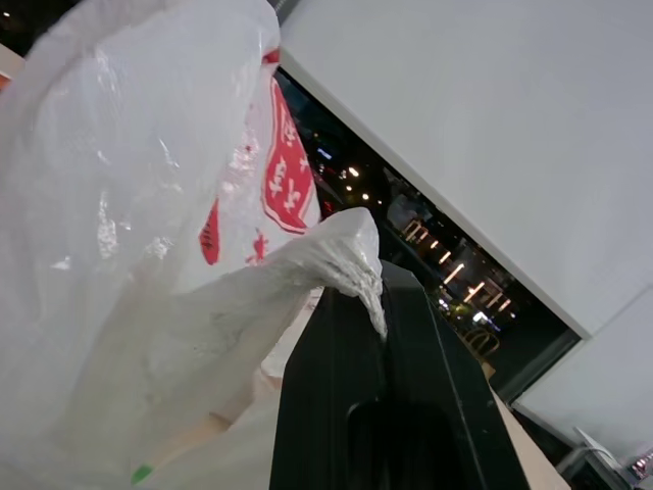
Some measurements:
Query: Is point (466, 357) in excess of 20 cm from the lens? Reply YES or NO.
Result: NO.
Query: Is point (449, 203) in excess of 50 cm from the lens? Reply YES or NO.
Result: YES.
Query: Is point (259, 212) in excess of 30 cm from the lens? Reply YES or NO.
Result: NO.
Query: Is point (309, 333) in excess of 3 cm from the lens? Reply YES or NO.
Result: YES.
